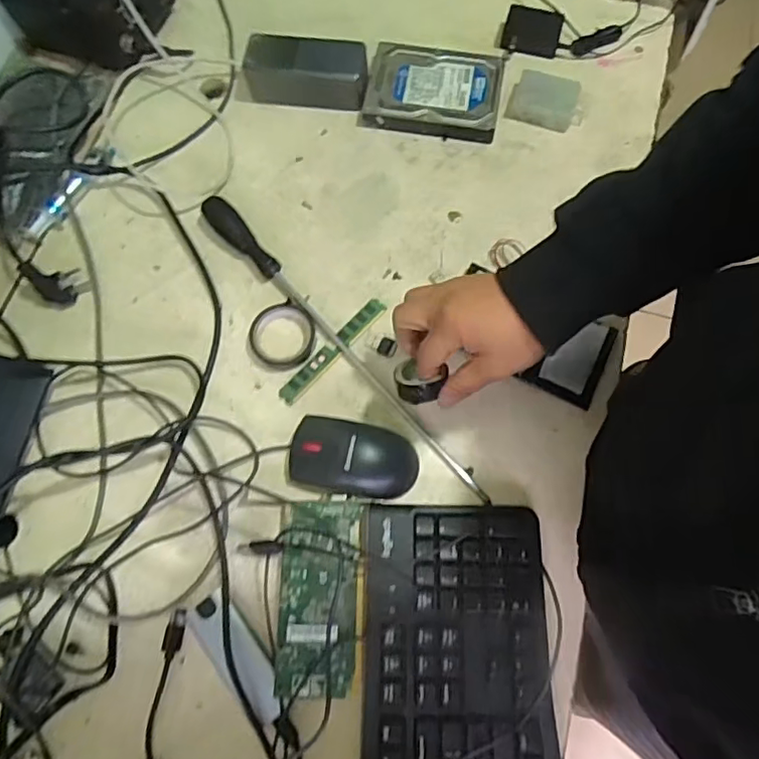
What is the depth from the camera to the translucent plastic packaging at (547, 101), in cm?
64.9
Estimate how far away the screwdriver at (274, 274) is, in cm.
55.4
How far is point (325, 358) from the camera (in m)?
0.565
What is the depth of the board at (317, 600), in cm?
48.3
